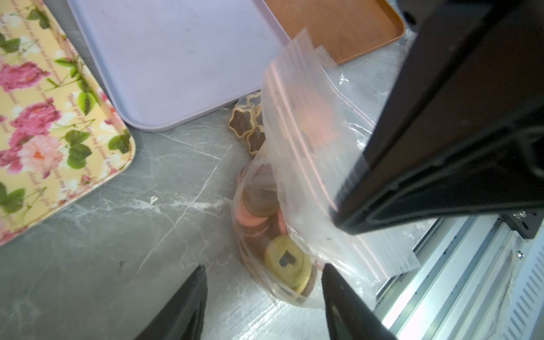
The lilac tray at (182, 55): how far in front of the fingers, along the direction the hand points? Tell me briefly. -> 0.196 m more.
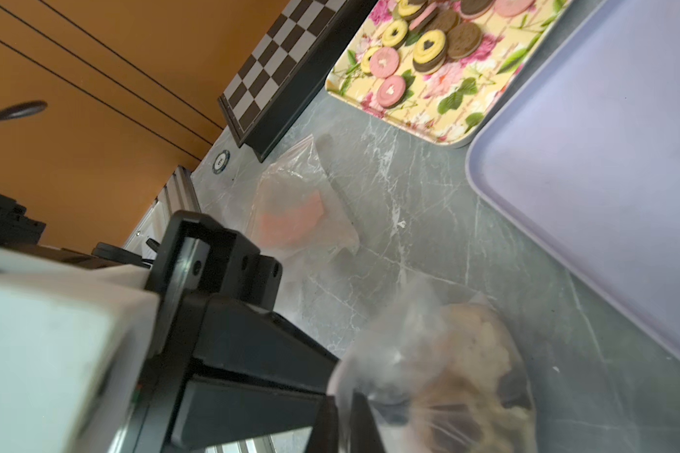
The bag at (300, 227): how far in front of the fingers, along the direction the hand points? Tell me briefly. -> 0.243 m more.
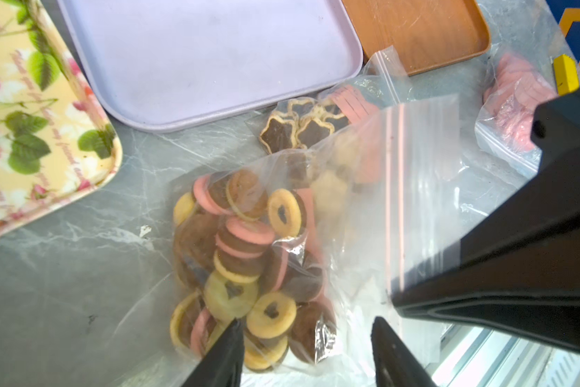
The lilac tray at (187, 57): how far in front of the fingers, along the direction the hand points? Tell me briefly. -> 0.147 m more.
